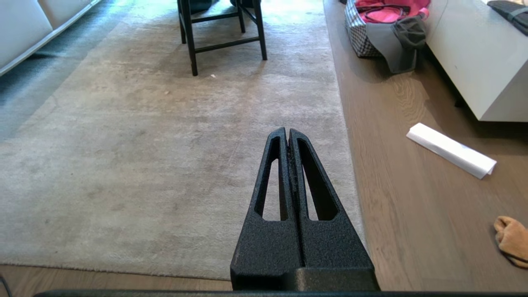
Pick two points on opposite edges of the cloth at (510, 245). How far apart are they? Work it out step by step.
Physical size ≈ 12.3 cm
Edge pixels: (510, 218), (510, 261)
Size in the image = 261 - 218 = 43 px
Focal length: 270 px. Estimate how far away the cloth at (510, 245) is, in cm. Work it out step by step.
Depth = focal length × physical size / size in the image = 270 × 12.3 / 43 = 77.2 cm
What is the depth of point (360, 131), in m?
1.113
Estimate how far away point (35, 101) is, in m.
1.275
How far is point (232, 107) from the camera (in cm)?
122.5
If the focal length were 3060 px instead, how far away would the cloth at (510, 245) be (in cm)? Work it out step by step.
Depth = focal length × physical size / size in the image = 3060 × 12.3 / 43 = 875.3 cm
